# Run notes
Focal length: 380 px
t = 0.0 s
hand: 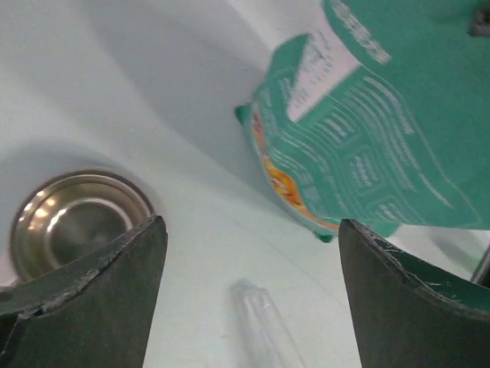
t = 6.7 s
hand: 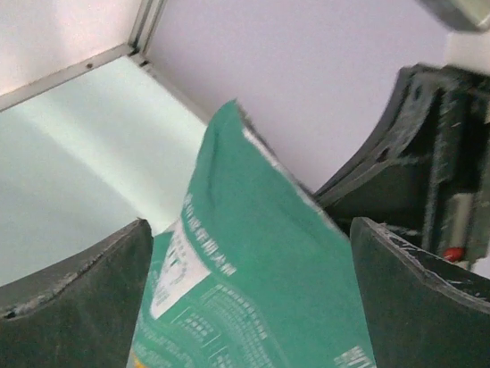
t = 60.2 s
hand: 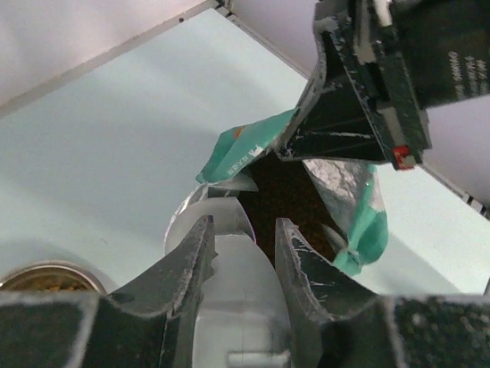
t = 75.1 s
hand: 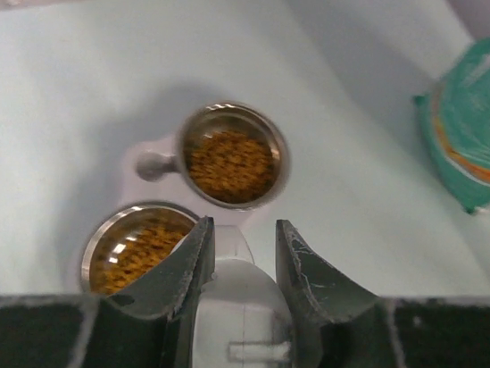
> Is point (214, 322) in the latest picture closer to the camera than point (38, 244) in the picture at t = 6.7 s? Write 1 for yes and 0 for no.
1
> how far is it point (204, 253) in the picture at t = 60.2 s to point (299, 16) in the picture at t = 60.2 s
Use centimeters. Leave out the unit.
74.3
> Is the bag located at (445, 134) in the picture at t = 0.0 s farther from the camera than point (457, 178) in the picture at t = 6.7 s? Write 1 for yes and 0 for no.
1
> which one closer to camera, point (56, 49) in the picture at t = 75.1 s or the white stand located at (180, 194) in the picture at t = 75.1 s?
white stand located at (180, 194) in the picture at t = 75.1 s
